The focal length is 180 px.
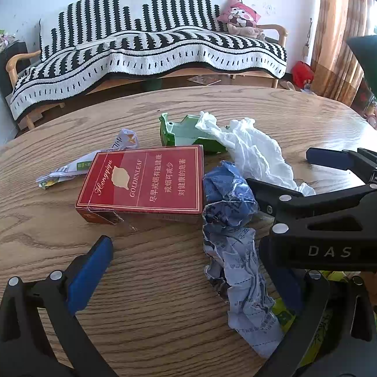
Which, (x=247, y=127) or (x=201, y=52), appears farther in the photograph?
(x=201, y=52)

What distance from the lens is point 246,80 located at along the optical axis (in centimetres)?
144.6

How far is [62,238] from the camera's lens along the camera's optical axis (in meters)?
0.111

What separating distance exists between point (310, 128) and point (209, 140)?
19.2 centimetres

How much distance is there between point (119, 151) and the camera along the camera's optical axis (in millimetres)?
130

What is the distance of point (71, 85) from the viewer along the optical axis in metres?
0.587

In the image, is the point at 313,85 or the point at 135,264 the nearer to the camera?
the point at 135,264

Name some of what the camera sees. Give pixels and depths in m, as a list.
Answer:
- blue wrapper (231, 220): 0.094 m
- red carton (143, 180): 0.115 m

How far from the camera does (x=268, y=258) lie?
0.081 m

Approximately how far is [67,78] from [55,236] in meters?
0.820

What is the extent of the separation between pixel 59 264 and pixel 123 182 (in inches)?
3.23

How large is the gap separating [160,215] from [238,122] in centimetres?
10.4

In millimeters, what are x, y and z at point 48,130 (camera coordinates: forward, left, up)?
(195, 208, 86)

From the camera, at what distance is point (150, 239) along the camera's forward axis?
11.7 centimetres

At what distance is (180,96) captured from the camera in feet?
0.774

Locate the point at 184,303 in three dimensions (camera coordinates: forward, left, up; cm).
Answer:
(9.3, 0.2, -7.1)

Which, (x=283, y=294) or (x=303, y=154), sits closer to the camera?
(x=283, y=294)

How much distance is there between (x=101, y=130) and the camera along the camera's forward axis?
18.9cm
